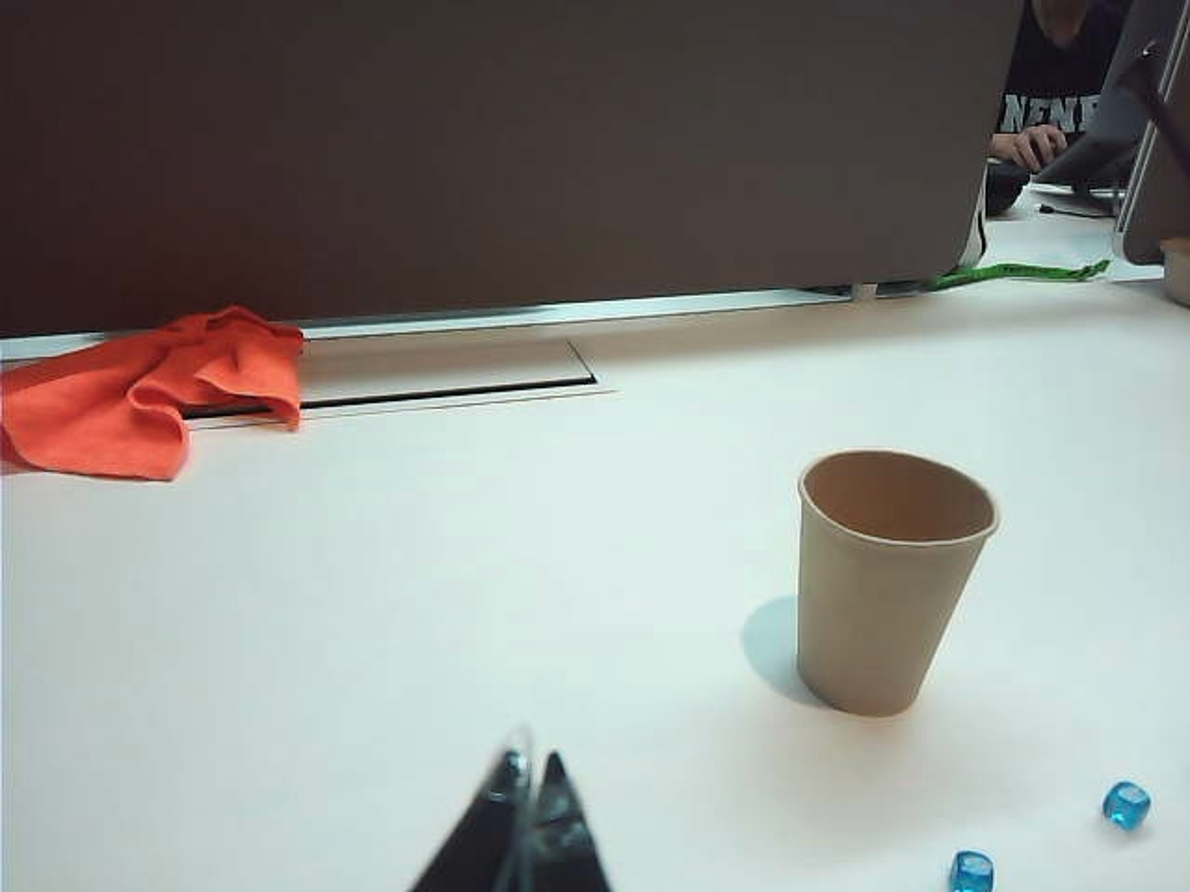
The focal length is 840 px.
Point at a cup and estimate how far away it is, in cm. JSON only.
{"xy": [899, 524], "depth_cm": 37.0}
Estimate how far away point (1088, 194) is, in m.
1.333
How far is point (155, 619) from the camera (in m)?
0.393
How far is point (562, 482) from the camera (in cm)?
51.5
